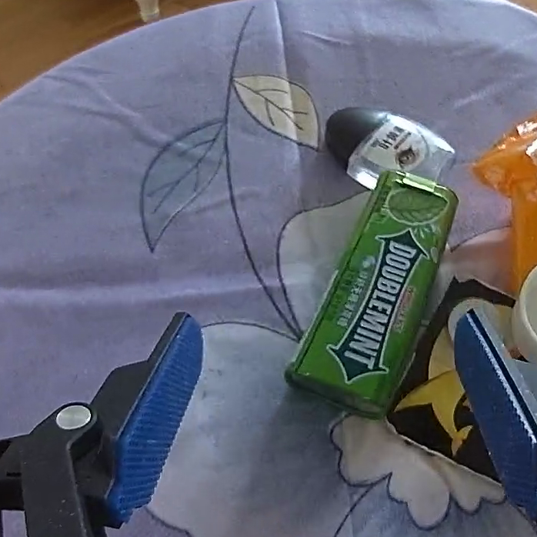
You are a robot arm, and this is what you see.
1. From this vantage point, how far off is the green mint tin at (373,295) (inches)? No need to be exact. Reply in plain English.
The estimated depth of the green mint tin at (373,295) from the camera is 6 inches.
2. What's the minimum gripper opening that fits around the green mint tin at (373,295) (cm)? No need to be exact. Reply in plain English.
A grasp on the green mint tin at (373,295) requires a jaw opening of about 3 centimeters.
